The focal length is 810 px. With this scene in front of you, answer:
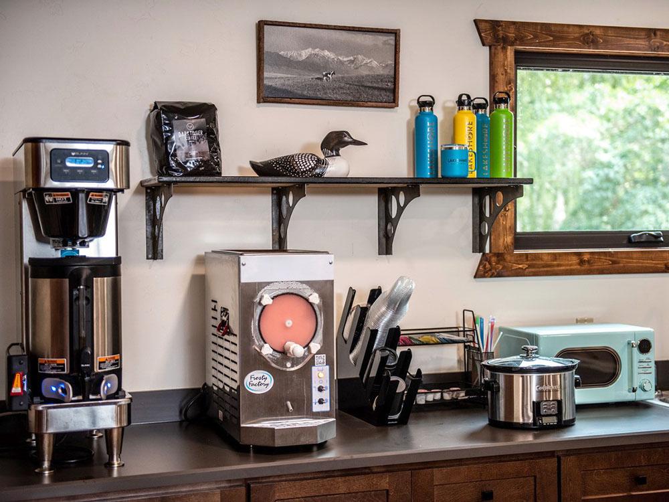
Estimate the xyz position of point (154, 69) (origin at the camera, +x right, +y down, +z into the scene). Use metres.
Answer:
(-0.59, -0.59, 2.63)

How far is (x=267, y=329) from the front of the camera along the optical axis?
2240 mm

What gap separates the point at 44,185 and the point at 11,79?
623 millimetres

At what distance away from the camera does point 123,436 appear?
2.33m

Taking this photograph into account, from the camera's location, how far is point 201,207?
269cm

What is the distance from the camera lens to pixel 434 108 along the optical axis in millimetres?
2934

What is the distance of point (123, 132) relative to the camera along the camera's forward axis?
2.61 meters

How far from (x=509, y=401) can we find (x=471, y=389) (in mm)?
244

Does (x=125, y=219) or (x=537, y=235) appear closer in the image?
(x=125, y=219)

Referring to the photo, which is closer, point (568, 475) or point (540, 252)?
point (568, 475)

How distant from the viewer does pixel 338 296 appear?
285 cm

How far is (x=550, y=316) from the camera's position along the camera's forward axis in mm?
3074

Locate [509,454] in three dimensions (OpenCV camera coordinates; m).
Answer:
(0.50, 0.58, 2.32)

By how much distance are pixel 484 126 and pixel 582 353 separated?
0.85 m

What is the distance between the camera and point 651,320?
10.5ft

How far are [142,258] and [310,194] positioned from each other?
0.61 meters

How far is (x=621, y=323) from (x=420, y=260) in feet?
2.86

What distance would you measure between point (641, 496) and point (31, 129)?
219cm

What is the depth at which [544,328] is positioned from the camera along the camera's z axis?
9.36 ft

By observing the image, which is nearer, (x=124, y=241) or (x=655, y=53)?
(x=124, y=241)

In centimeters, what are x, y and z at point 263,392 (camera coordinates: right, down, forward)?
(-20, 39, 222)
